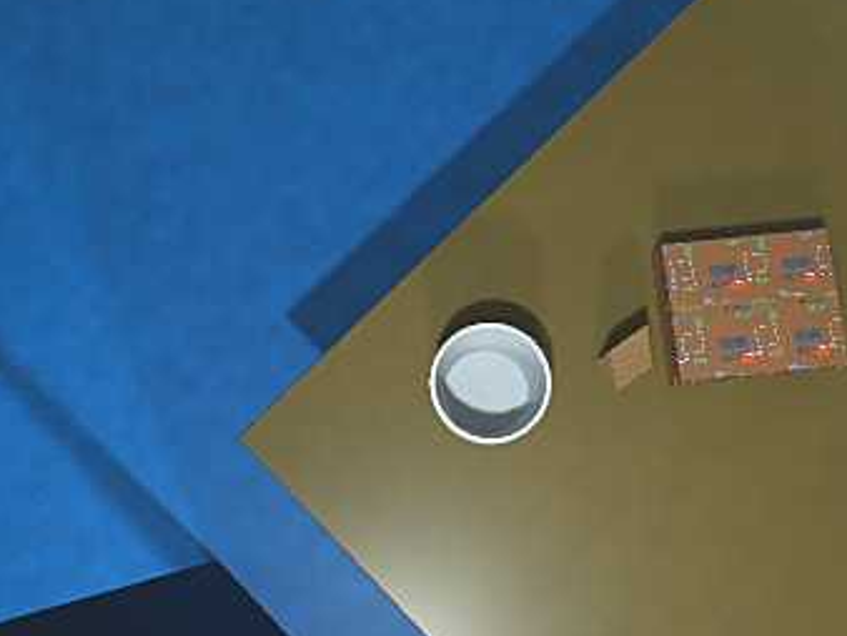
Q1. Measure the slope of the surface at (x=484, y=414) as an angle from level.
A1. roughly 0 deg

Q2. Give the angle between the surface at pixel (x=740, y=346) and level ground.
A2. roughly 0 deg

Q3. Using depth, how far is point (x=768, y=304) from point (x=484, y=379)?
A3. roughly 32 cm

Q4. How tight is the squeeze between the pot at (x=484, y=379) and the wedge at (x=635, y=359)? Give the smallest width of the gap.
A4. roughly 7 cm

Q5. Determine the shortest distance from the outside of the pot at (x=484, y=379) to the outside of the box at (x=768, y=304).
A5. roughly 14 cm

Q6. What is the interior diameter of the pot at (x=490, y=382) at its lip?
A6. roughly 11 cm

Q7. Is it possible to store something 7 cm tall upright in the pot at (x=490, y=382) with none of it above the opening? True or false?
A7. true

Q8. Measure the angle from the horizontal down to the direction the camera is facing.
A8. roughly 80 deg

